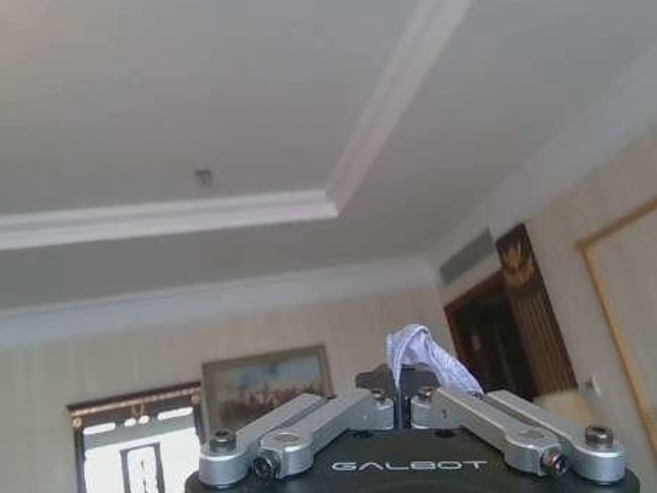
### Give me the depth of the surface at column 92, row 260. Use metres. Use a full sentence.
The z-distance from the camera to the surface at column 92, row 260 is 2.989 m.

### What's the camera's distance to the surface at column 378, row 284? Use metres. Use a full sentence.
The camera is separated from the surface at column 378, row 284 by 4.135 m.

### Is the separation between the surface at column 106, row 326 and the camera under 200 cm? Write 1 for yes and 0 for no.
0

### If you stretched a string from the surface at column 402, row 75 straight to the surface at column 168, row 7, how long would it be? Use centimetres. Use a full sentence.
The real-world distance between the surface at column 402, row 75 and the surface at column 168, row 7 is approximately 88.3 cm.

